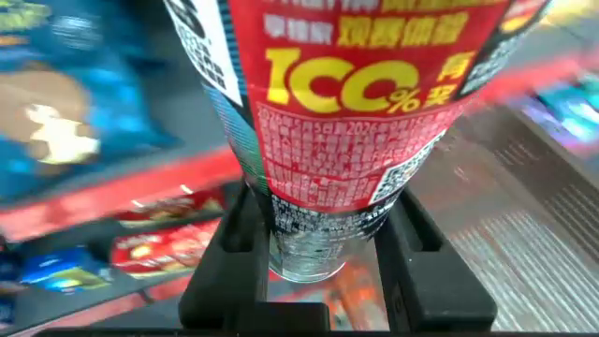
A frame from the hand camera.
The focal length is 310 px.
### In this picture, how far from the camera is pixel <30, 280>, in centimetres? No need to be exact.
roughly 56 cm

